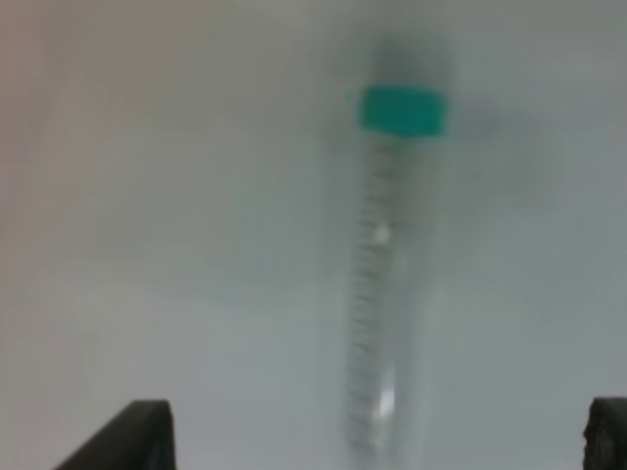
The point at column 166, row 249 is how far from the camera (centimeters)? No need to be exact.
22 cm

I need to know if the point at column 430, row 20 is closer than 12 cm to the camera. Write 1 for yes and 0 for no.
0

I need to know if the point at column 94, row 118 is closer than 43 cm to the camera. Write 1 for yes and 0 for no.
1

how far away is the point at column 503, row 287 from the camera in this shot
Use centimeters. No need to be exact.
21 cm

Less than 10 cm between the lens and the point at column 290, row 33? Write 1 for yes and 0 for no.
0

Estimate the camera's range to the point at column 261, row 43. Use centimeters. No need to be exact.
21 cm

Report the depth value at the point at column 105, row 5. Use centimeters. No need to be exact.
22 cm

